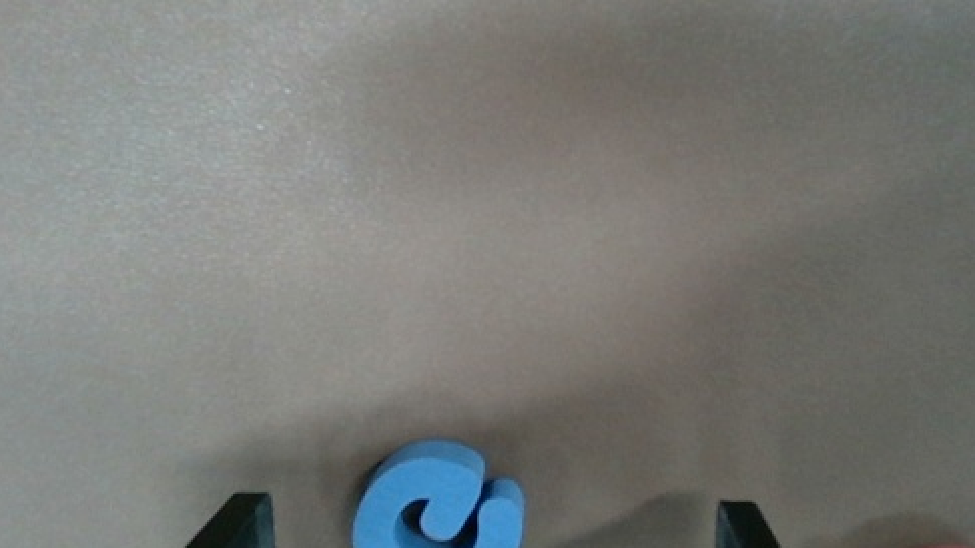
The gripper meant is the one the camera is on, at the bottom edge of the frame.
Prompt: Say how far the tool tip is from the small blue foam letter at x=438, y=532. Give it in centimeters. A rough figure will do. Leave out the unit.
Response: 2

